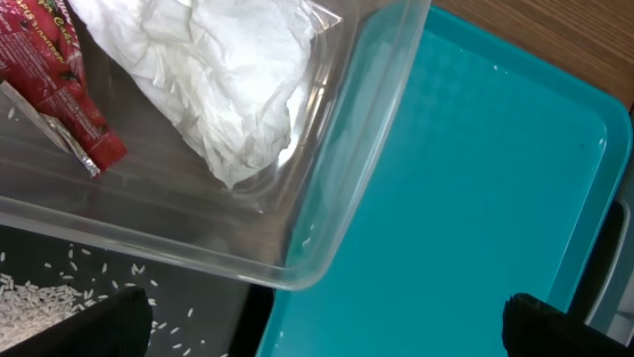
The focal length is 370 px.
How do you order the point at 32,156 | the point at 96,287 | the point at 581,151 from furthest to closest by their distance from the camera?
the point at 581,151, the point at 96,287, the point at 32,156

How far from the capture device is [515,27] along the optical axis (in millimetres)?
318

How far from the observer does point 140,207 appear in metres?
0.263

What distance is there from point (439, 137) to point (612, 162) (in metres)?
0.198

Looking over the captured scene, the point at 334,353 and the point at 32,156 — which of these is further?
the point at 334,353

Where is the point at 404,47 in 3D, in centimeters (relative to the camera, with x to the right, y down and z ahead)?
(4.4, -6.6, 18.3)

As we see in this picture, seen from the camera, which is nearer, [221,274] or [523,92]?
[221,274]

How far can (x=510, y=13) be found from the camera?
1.033 ft

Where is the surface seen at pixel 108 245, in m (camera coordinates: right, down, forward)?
(-0.094, 0.030, 0.170)

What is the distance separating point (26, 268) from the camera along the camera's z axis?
0.829 ft

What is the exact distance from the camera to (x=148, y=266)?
10.75 inches

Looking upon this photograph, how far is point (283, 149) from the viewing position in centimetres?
28.0

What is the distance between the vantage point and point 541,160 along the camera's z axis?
34.5cm

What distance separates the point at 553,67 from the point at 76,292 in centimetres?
42.1

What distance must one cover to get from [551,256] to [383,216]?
19.8 centimetres

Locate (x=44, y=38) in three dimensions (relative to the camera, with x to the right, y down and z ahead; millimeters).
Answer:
(-148, -76, 203)

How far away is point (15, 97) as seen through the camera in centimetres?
20.3

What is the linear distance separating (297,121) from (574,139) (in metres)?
0.276

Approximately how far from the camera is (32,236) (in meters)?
0.251

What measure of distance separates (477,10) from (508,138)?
0.378ft

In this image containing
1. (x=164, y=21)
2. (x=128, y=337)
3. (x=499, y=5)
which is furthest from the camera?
(x=499, y=5)

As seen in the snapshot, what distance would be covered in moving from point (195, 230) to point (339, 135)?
12.8 cm

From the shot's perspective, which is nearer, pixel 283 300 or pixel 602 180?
pixel 283 300
